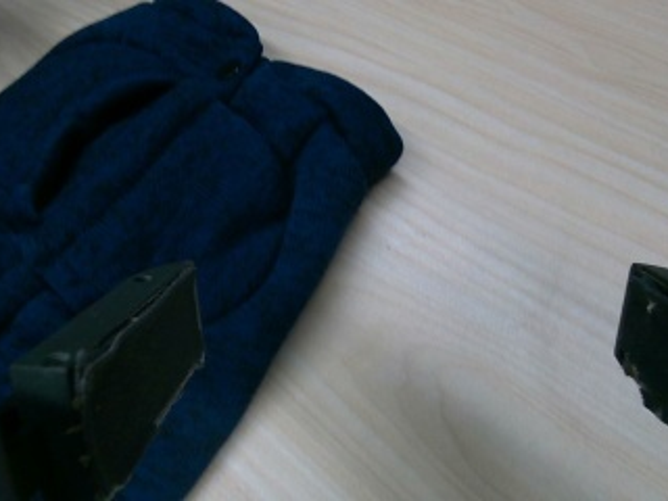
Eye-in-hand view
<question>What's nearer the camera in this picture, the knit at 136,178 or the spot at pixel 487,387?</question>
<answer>The spot at pixel 487,387.</answer>
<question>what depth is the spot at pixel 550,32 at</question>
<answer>22.0 cm.</answer>
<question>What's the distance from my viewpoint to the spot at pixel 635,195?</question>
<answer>17.5 cm.</answer>
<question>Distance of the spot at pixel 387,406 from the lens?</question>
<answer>15.7 cm.</answer>
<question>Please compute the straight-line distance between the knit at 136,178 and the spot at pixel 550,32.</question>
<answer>20.7 cm.</answer>
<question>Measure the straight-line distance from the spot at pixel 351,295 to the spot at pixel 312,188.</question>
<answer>4.4 cm.</answer>
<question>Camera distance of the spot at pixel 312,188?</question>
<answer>17.7 cm.</answer>
